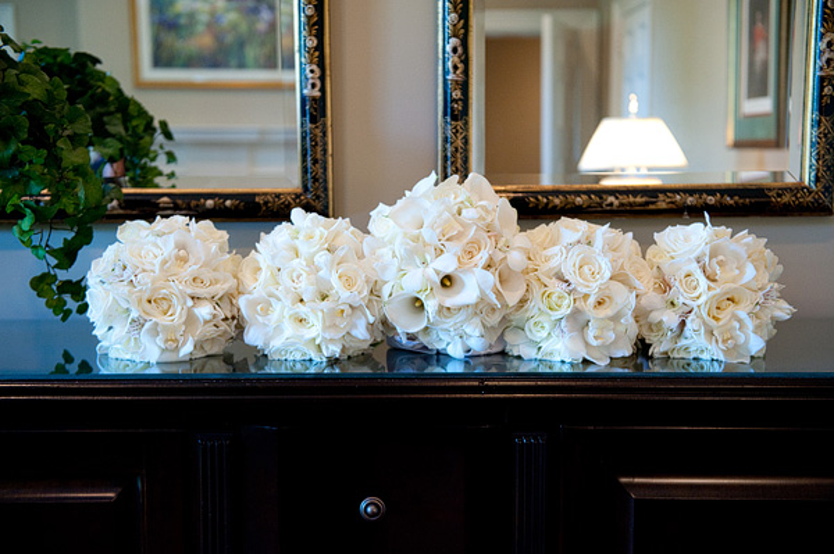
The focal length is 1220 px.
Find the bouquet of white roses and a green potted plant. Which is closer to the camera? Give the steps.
Bouquet of white roses: pixel (448, 265), depth ~ 167.2 cm
Green potted plant: pixel (109, 115), depth ~ 206.4 cm
Compare the depths: 167.2 < 206.4
Closer to the camera: bouquet of white roses
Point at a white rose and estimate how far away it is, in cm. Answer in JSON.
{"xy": [727, 304], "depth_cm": 171.2}
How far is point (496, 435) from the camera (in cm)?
165.1
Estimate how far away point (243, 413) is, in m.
1.649
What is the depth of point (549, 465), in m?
1.648
